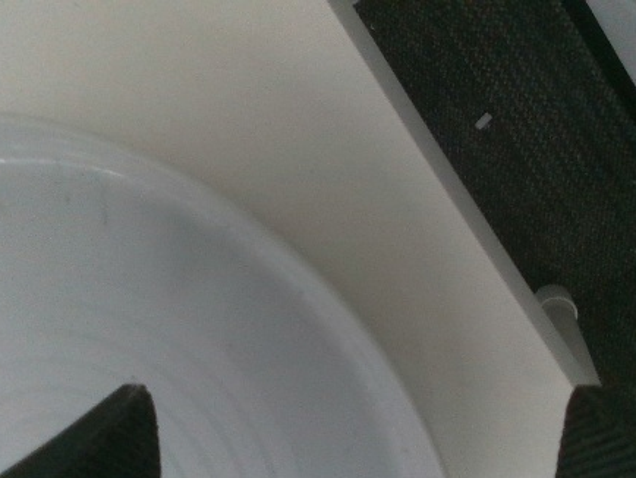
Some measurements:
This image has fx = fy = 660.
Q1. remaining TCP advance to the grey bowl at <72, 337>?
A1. 4.1cm

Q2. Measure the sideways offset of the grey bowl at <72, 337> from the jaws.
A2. left: 6.6cm

